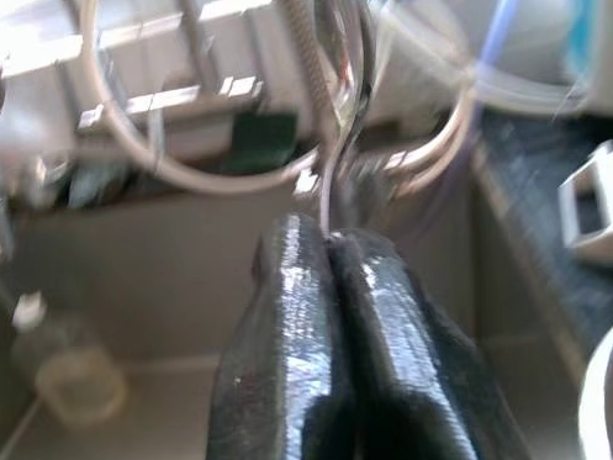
Question: So how much further back is the surface at 77,110 than the surface at 156,106, then, in cm? Answer in JSON.
Answer: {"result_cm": 7.4}

Question: delta depth the surface at 16,79 vs the surface at 545,49, in cm? Answer in JSON.
Answer: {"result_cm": 8.2}

Question: Checking: how far is the surface at 232,58 from my camera right now, in cm? Answer in JSON.
Answer: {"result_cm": 42.6}

Question: How much distance separates the camera from the surface at 74,69, in cm? Answer in JSON.
Answer: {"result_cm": 47.6}

Question: Give me the range from the camera to the surface at 227,126. Answer in cm. Answer in JSON.
Answer: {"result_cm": 46.6}

